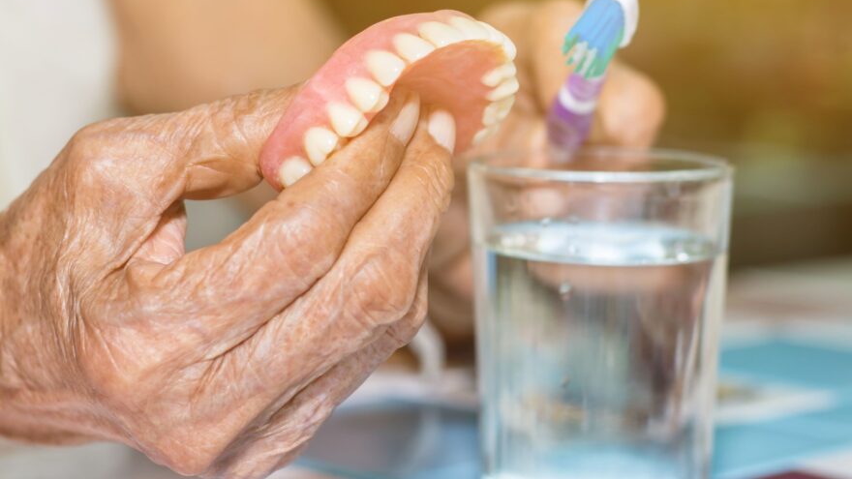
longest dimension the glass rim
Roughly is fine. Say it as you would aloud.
Eight centimetres
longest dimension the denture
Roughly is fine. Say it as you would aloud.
Six centimetres
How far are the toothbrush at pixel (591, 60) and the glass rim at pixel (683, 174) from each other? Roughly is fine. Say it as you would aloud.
Four centimetres
